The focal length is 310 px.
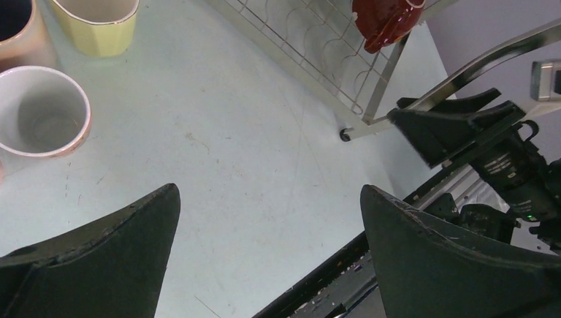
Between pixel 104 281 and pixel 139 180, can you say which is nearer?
pixel 104 281

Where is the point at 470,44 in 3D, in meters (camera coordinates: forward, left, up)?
(0.713, -0.428, 0.260)

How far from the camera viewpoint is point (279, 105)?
0.504 m

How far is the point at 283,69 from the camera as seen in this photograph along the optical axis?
0.516 meters

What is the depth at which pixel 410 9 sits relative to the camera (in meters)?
0.465

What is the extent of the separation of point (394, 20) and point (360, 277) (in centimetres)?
41.8

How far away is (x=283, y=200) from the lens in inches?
19.25

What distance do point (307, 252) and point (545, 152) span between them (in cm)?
59.1

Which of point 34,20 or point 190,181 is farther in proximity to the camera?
point 190,181

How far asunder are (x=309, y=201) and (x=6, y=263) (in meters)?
0.465

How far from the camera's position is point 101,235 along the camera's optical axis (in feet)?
0.284

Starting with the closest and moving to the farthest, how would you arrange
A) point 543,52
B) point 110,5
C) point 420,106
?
point 110,5 → point 420,106 → point 543,52

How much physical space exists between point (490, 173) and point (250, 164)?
306 millimetres

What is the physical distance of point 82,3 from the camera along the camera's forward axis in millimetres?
331

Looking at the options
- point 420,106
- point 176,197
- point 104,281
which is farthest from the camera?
point 420,106

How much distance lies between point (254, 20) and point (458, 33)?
0.502m

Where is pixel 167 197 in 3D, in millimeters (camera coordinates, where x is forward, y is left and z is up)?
(131, 48, -16)

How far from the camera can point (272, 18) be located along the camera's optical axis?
0.517 m

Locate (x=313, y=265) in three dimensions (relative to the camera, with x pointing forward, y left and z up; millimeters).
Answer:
(501, -51, -168)

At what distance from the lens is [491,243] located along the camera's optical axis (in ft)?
0.268

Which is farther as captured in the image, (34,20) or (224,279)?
(224,279)

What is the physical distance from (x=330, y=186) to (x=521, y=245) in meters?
0.299

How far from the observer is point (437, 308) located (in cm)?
8.2
